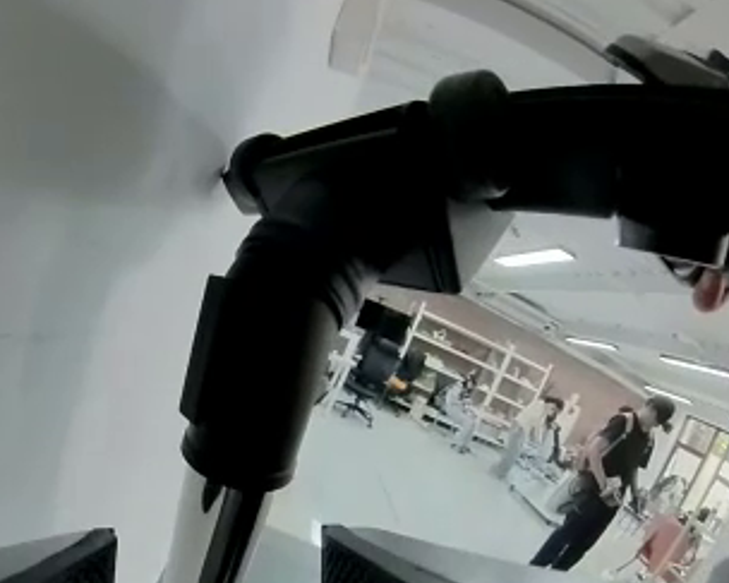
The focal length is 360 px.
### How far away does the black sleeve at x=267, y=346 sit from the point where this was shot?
9.0 cm

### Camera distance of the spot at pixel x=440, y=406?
554.0 cm

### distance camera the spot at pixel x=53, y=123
6.8 cm

